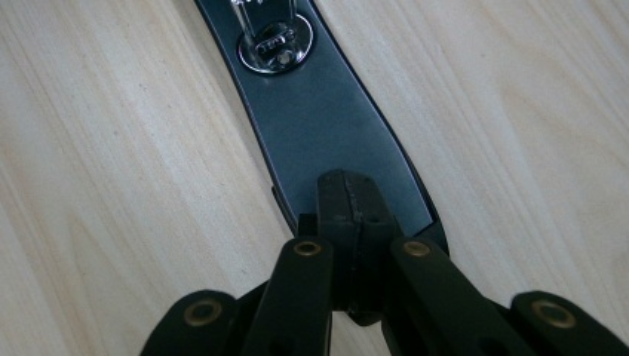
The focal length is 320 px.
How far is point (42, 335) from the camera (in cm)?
12.5
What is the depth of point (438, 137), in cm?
12.9
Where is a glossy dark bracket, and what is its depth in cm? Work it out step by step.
Position in the image: (322, 129)
Opposite edges: (259, 141), (363, 88)
Apparent size = sqrt((363 - 259)^2 + (141 - 88)^2) = 117 px
True size ≈ 4.2 cm
Depth = focal length * true size / apparent size = 320 * 4.2 / 117 = 11.5 cm
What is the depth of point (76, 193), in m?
0.13
